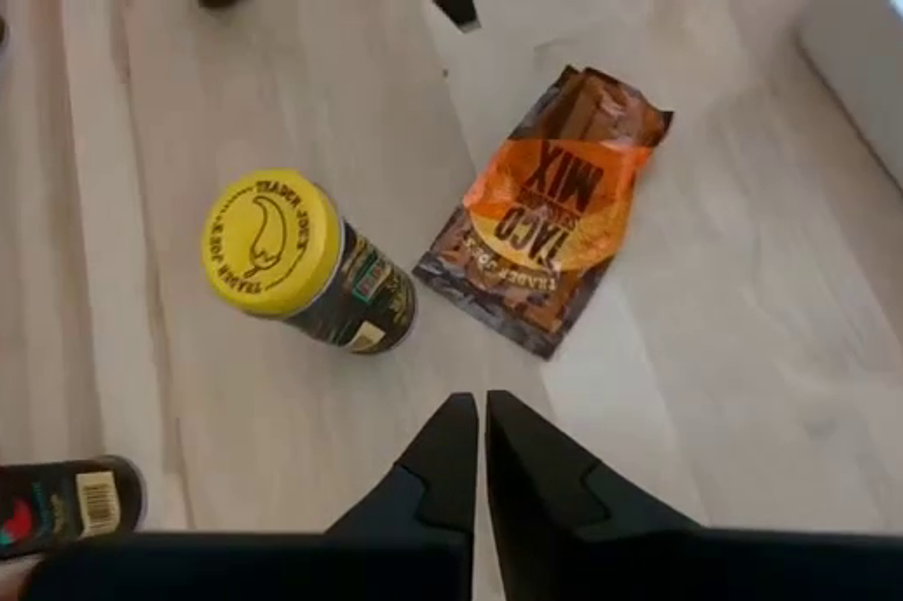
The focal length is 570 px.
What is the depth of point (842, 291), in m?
0.233
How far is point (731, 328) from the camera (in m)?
0.241
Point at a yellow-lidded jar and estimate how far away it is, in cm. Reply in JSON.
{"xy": [297, 262], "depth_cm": 17.5}
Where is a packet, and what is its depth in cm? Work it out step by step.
Pixel: (549, 206)
Opposite edges: (478, 320), (632, 89)
Apparent size = √((632 - 478)² + (320 - 89)²) = 278 px
Actual size ≈ 12.0 cm
Depth = focal length × actual size / apparent size = 570 × 12.0 / 278 = 24.6 cm
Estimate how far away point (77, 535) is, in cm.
24.8
